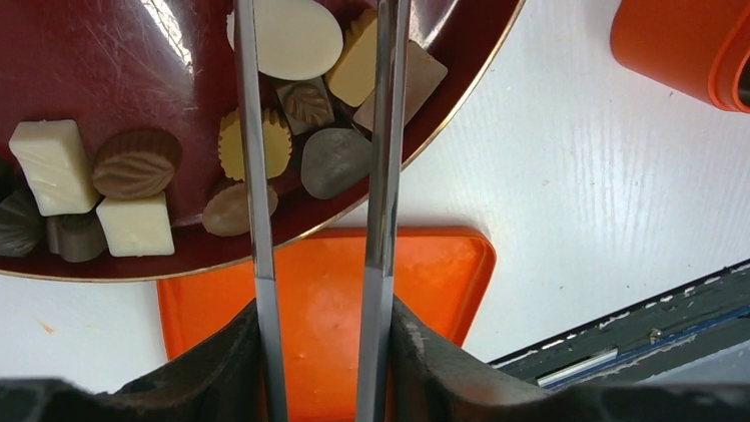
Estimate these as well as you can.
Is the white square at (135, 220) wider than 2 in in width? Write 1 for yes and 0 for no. 0
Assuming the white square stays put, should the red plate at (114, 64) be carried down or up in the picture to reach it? down
